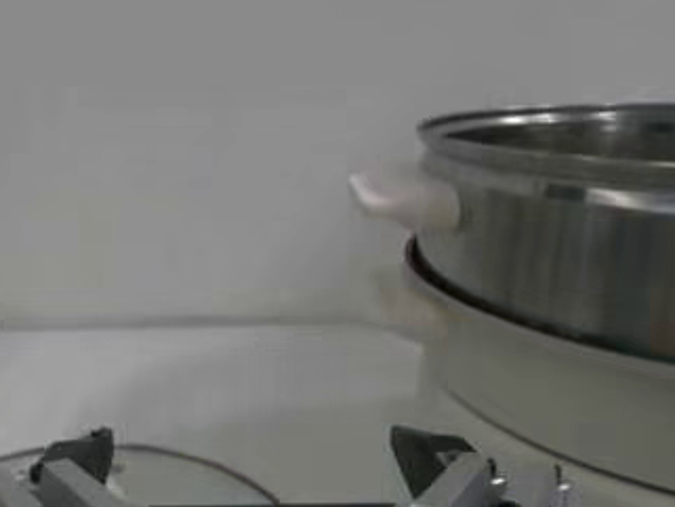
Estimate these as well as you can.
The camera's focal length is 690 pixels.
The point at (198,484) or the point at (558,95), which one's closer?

The point at (198,484), by the look of it.

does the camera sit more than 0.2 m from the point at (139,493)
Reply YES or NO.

YES.

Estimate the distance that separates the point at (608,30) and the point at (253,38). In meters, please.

Around 0.308 m.

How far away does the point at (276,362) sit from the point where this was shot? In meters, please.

Close to 0.602 m.

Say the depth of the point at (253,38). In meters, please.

Approximately 0.608 m.

